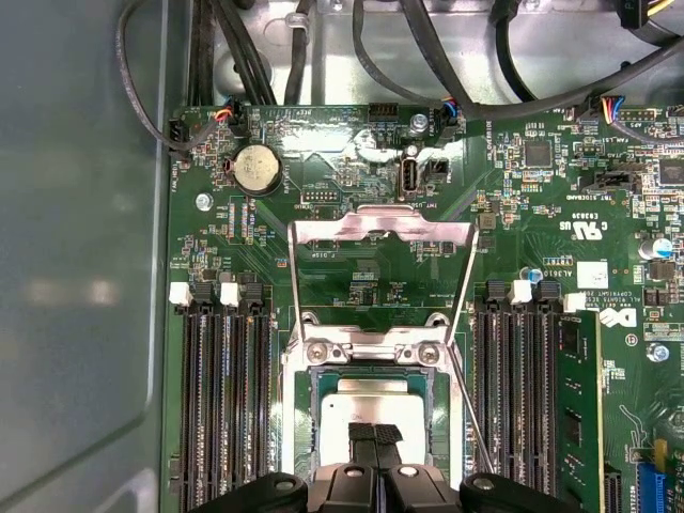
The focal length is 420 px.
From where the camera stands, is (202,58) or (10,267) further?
(202,58)

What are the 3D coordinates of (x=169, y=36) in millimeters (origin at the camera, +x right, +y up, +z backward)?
(-77, 101, -187)

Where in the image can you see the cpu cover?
(379,227)

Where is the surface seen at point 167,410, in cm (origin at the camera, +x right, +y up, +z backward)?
(-7.5, -6.4, -18.0)

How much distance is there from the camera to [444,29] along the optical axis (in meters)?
0.20

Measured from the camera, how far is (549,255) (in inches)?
7.13

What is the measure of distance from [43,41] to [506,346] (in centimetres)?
19.0

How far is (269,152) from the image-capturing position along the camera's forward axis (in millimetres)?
182

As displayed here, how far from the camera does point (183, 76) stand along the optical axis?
0.20 meters

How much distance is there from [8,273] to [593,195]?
0.21 meters

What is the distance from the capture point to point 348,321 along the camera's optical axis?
0.597 feet

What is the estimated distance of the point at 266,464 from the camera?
178 mm

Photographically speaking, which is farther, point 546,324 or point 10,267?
point 546,324

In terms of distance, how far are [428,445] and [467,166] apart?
12.0 cm

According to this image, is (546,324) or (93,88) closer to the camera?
(93,88)

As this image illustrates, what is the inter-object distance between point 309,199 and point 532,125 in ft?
0.34

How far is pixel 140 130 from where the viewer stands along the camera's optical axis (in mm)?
169

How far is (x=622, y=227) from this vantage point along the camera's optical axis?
0.18 meters
